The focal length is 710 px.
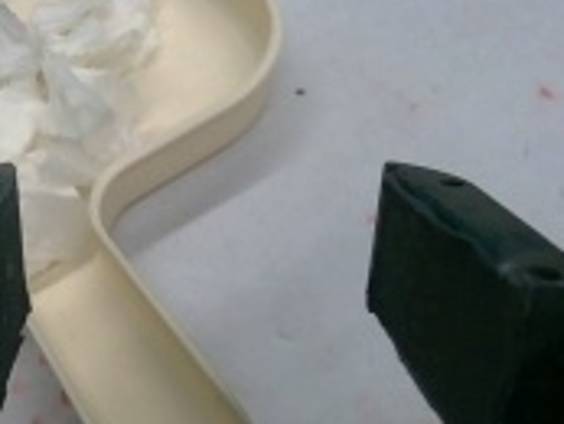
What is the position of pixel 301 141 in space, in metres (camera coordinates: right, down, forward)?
(0.004, -0.018, 0.191)

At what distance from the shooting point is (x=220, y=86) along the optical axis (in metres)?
0.200

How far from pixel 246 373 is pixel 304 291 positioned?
0.024 meters

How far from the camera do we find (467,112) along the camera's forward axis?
197 millimetres

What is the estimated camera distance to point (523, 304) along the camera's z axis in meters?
0.082

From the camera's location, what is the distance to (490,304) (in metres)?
0.087

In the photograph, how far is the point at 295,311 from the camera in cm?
16.4

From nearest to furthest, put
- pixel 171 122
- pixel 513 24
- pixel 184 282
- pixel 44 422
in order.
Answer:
1. pixel 44 422
2. pixel 184 282
3. pixel 171 122
4. pixel 513 24

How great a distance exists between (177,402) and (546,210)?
9.9 centimetres

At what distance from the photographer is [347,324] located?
0.535 feet

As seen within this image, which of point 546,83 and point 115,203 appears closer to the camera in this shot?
point 115,203

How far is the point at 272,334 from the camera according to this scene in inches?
6.34

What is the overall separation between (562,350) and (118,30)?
154 millimetres

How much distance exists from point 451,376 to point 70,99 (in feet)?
0.374

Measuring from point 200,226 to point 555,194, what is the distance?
86 mm

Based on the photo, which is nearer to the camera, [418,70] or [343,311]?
[343,311]

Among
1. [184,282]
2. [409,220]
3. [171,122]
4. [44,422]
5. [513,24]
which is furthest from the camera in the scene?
[513,24]

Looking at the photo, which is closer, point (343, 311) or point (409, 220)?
point (409, 220)

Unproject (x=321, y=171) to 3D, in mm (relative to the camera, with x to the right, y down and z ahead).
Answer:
(9, -10, 186)

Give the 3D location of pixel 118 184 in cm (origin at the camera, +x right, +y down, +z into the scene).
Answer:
(-4.0, -0.7, 16.8)

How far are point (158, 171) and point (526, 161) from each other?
0.300 ft

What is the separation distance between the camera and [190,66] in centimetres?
20.5

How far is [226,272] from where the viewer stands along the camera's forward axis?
16.9 centimetres
